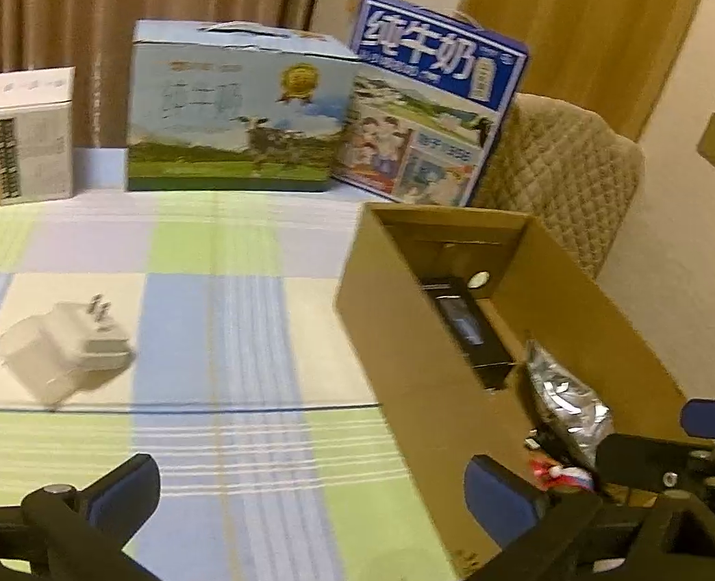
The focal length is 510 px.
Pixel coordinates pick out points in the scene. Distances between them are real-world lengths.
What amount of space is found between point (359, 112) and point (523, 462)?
0.535m

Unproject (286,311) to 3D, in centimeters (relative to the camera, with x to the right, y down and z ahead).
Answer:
(-7.1, 2.1, 51.1)

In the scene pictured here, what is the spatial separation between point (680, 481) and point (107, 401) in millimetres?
391

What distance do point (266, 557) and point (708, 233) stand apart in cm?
91.3

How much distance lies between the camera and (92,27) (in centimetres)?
116.6

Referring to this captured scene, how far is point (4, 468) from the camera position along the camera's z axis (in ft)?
0.974

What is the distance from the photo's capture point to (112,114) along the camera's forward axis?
1326 millimetres

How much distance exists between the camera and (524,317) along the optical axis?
56.7 centimetres

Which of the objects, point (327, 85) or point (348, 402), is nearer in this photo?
point (348, 402)

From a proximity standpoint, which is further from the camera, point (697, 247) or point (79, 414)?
point (697, 247)

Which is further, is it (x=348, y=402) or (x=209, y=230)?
(x=209, y=230)

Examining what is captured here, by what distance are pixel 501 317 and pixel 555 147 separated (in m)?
0.399

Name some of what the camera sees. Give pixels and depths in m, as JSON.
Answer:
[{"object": "open cardboard box", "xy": [394, 327], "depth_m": 0.414}, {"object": "white plug adapter", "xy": [65, 351], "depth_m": 0.352}, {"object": "light blue milk carton", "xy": [238, 106], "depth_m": 0.576}, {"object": "silver foil pouch", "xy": [565, 405], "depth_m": 0.442}, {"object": "white carton", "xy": [1, 137], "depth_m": 0.457}, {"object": "black carton", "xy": [466, 325], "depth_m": 0.497}]

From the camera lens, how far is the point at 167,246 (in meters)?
0.536

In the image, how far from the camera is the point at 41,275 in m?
0.451

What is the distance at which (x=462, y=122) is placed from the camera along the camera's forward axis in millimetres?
650

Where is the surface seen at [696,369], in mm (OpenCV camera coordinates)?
(646, 131, 807)

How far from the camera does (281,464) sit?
37.8 cm
